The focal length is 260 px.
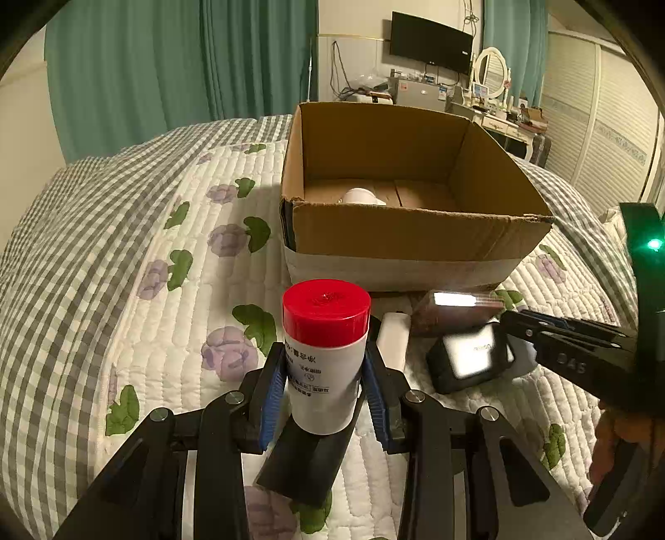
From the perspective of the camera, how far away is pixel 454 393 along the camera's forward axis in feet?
0.556

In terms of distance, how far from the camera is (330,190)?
0.302 meters

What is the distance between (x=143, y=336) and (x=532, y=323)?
295mm

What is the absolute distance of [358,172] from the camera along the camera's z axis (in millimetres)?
309

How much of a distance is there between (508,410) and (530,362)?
1.75 inches

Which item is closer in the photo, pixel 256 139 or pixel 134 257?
pixel 134 257

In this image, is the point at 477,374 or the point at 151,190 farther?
the point at 151,190

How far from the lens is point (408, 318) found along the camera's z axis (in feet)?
0.589

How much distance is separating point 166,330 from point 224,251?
9.4cm

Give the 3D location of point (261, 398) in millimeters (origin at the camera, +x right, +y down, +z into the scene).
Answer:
(-21, 38, 78)

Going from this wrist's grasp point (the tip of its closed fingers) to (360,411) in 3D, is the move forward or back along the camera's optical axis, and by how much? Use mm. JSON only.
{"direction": "forward", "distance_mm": 28}

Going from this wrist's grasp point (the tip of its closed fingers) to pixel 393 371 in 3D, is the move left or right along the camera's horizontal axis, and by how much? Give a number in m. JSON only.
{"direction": "right", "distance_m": 0.029}

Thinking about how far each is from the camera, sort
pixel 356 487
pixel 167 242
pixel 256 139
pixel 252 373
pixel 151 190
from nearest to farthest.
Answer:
pixel 252 373, pixel 356 487, pixel 167 242, pixel 151 190, pixel 256 139

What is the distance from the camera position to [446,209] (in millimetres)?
292

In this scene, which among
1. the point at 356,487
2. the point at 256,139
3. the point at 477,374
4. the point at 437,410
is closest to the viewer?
the point at 437,410

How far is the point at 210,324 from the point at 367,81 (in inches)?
75.75

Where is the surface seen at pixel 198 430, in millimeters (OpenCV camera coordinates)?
(-39, 46, 64)

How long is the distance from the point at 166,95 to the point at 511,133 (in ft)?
8.235

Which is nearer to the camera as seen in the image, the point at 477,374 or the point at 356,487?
the point at 356,487

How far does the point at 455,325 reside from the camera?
0.568ft

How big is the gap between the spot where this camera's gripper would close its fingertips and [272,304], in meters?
0.087

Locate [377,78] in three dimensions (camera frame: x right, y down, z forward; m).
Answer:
(0.388, -1.464, 1.349)

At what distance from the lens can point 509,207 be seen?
0.656 feet

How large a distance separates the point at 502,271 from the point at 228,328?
0.777 feet

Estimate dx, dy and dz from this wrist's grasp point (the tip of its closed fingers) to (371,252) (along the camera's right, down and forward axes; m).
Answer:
(0.032, -0.055, 0.032)

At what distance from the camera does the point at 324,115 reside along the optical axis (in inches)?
9.49

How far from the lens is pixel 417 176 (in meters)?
0.313
